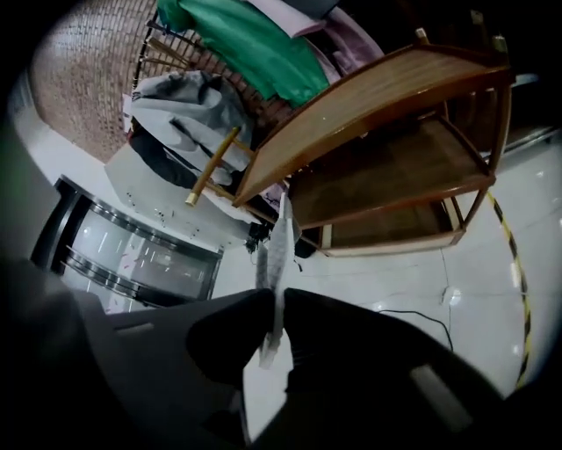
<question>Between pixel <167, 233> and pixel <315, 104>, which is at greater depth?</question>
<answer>pixel <167, 233></answer>
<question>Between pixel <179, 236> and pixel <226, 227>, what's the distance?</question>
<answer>1.062 m</answer>
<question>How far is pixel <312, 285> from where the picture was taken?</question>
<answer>0.793 m</answer>
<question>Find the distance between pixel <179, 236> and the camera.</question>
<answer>1.785 m</answer>
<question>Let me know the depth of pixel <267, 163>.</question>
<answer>0.353 m</answer>
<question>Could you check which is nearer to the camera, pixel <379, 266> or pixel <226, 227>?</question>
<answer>pixel <379, 266></answer>
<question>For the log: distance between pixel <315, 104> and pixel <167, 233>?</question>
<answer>2.331 m</answer>
